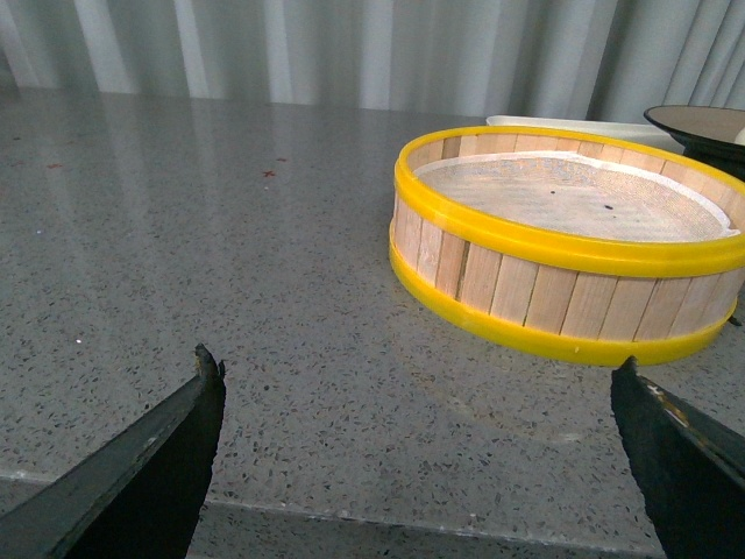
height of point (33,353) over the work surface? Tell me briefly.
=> Its height is 0.0 cm.
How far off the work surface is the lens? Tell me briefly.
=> The camera is at 15.5 cm.
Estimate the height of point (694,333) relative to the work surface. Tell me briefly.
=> Its height is 1.7 cm.
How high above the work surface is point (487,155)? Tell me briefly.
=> It's 4.5 cm up.
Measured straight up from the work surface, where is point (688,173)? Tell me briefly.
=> It's 5.9 cm up.
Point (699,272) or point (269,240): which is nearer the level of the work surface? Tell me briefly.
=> It's point (269,240).
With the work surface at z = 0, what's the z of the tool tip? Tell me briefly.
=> The drop is 8.3 cm.
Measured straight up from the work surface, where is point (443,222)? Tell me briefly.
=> It's 5.8 cm up.
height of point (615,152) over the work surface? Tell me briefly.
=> Its height is 5.8 cm.
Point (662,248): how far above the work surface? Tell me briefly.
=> Its height is 6.6 cm.
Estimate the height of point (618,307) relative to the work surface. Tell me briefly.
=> Its height is 3.6 cm.
